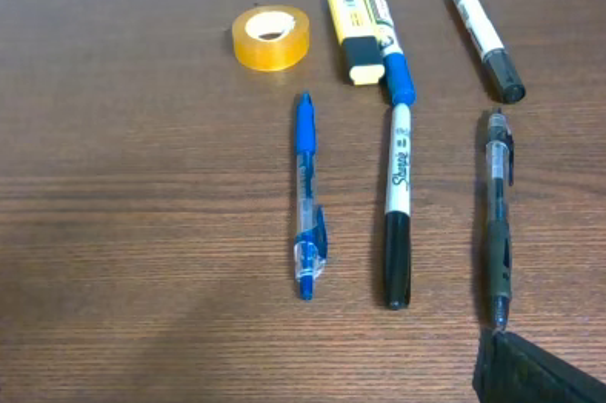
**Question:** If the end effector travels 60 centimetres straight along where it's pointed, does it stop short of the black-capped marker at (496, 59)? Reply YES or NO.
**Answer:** NO.

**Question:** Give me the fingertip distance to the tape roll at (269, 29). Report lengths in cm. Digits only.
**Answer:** 29.4

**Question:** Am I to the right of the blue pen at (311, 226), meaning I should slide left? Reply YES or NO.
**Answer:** NO.

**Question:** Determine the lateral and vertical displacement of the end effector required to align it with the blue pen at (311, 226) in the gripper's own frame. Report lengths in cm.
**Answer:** right: 3.5 and down: 5.9

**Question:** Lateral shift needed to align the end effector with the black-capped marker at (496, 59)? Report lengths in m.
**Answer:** right: 0.162

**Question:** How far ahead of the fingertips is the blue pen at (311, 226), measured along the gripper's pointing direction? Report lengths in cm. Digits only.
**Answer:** 14.6

